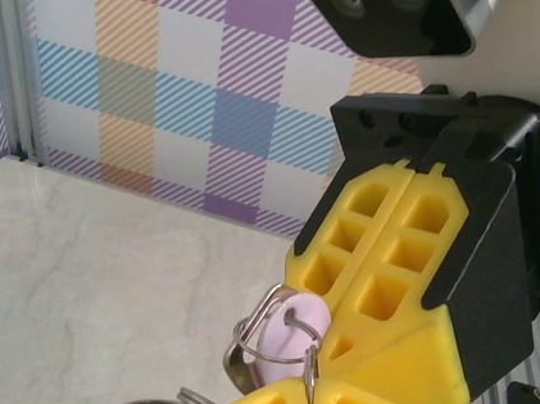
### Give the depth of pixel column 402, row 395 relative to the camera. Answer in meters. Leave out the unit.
0.111

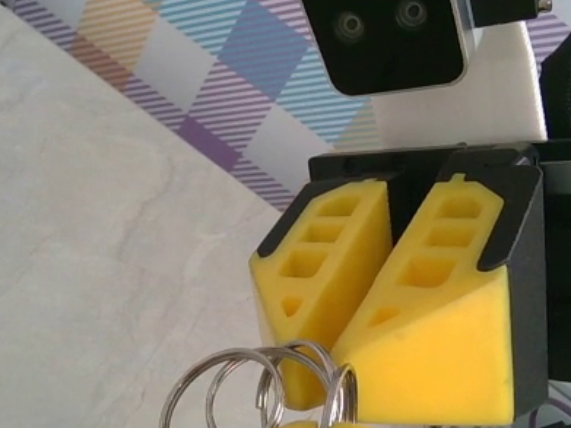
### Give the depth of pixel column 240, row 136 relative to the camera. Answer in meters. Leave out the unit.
0.747

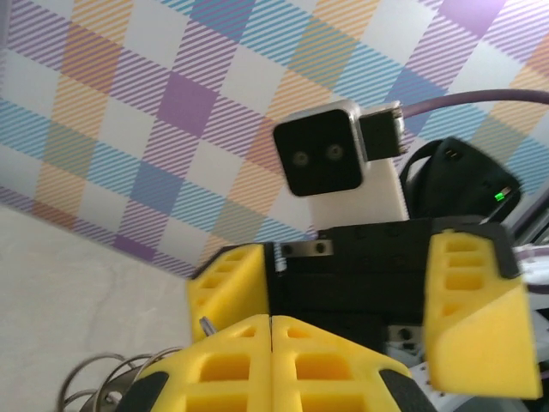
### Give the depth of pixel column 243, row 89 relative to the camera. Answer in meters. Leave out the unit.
0.581

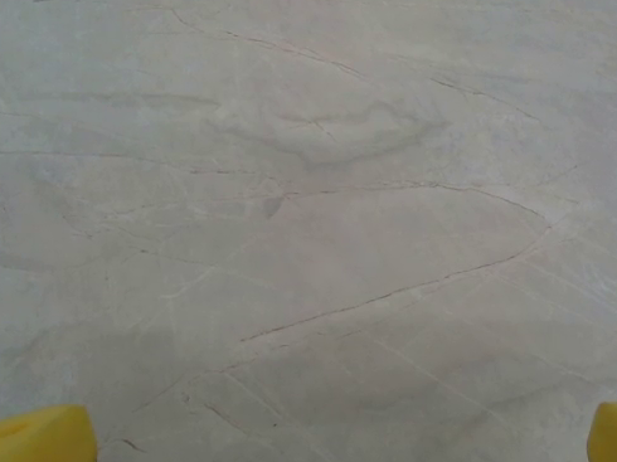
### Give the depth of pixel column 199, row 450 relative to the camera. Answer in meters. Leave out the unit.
0.131

